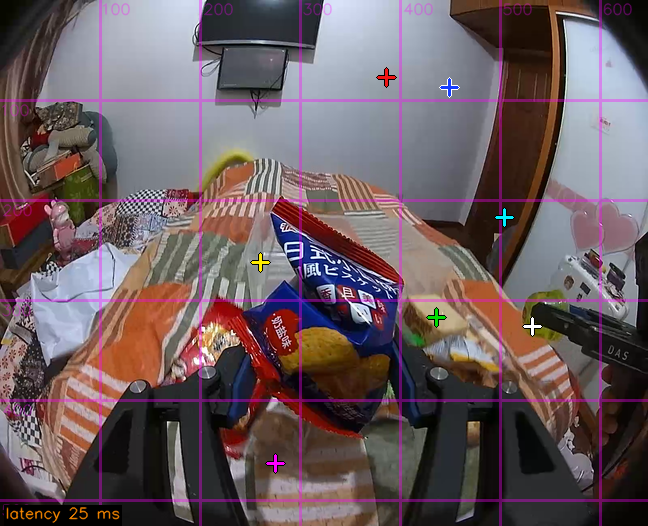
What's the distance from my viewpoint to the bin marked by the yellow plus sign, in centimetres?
25.9 cm

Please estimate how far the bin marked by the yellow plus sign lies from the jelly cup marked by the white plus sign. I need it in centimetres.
27.5 cm

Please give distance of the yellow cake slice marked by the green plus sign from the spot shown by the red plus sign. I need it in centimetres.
179.0 cm

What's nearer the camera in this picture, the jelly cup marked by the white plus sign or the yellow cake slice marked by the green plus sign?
the jelly cup

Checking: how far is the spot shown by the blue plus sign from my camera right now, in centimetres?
148.1 cm

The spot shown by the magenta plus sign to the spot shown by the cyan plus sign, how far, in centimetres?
235.5 cm

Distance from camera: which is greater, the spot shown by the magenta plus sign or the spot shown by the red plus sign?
the spot shown by the red plus sign

